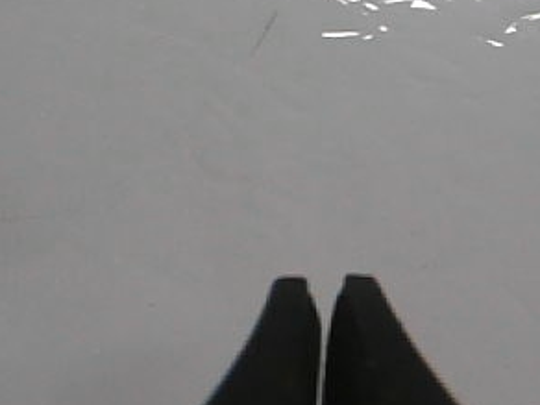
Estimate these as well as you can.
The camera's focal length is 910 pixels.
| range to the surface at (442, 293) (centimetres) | 26.8 |
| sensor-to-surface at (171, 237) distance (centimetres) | 27.5 |
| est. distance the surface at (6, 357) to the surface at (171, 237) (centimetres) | 5.5 |
